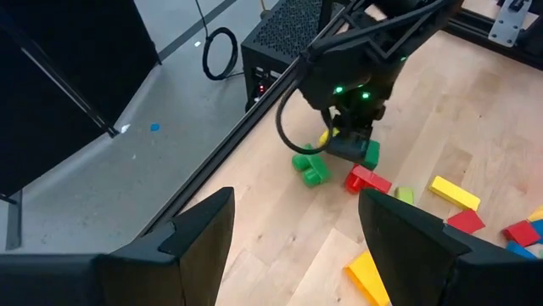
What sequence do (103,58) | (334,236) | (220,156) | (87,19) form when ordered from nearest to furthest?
(334,236) → (220,156) → (87,19) → (103,58)

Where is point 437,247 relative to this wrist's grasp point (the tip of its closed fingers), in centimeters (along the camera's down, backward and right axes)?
(0.2, 4.7, 2.8)

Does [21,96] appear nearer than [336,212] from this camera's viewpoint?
No

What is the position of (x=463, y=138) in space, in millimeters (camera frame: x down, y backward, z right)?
(-32, -494, 344)

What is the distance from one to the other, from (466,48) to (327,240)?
0.532 metres

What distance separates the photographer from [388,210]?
8.4cm

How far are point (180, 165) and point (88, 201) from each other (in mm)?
446

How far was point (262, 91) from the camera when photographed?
112.7cm

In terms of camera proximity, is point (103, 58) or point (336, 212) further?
point (103, 58)

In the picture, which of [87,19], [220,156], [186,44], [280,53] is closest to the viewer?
[220,156]

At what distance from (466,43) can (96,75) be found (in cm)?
139.9

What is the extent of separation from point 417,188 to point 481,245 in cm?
43.4

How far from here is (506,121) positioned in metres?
0.510

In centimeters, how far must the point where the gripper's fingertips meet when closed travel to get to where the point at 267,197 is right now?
33.5

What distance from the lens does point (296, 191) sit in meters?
0.445

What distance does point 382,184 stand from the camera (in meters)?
0.420

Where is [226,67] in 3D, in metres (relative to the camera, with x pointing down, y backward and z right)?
(-0.504, -1.569, -0.267)

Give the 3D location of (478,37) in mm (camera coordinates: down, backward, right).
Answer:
(-257, -593, 448)

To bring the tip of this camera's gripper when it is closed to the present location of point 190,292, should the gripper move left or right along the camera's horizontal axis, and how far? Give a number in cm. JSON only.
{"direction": "left", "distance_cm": 3.0}

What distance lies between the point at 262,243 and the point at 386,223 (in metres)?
0.346

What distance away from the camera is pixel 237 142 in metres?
0.476

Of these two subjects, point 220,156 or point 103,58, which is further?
point 103,58

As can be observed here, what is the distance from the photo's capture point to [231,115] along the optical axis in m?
1.492

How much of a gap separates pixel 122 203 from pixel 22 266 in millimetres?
1429

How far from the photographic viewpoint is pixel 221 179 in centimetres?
45.2

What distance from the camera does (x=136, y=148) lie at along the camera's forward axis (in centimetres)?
140.4

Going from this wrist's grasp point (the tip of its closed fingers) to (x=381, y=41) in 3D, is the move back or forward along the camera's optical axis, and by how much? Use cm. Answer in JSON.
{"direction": "forward", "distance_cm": 16.1}
